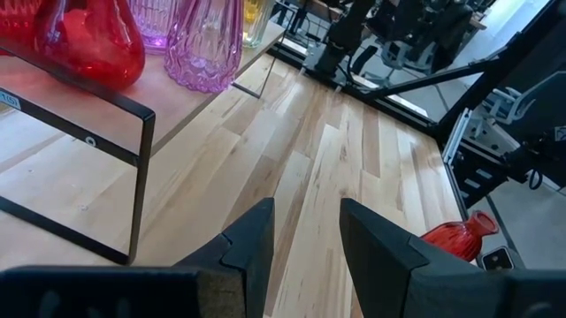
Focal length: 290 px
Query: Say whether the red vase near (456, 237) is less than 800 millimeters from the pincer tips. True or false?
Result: true
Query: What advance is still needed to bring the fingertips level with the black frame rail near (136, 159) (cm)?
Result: That'd be 8.2 centimeters.
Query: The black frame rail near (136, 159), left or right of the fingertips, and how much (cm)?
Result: My estimate is 10.9 centimeters to the left.
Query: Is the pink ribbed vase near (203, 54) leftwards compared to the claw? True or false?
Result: true
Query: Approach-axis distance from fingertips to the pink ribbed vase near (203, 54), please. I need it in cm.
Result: About 18.5 centimeters along the axis.
